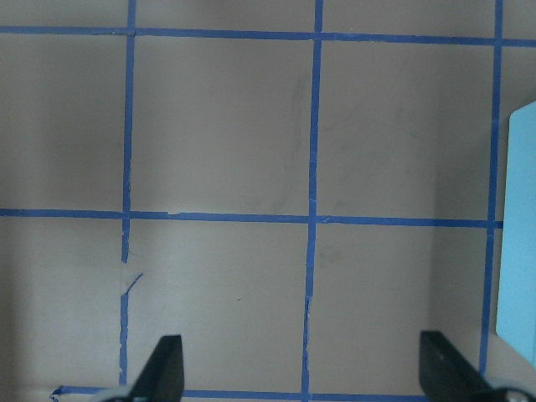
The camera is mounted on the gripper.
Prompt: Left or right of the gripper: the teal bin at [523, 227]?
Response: Right.

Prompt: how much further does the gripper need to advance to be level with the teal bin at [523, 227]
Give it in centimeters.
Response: Approx. 31.1 centimetres.

